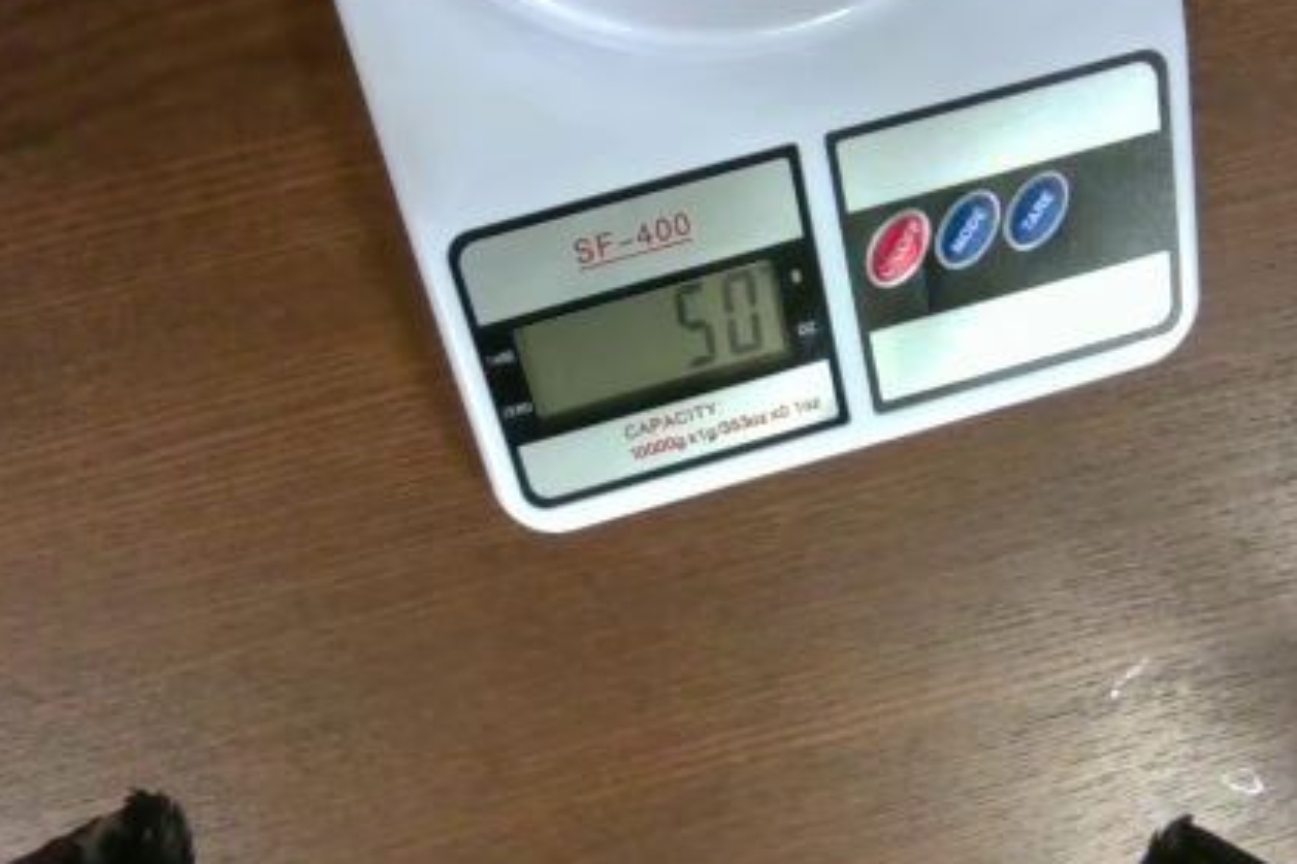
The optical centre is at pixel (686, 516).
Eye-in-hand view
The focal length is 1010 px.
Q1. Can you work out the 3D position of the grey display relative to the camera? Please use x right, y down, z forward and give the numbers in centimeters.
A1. (-0.3, -3.6, 19.6)

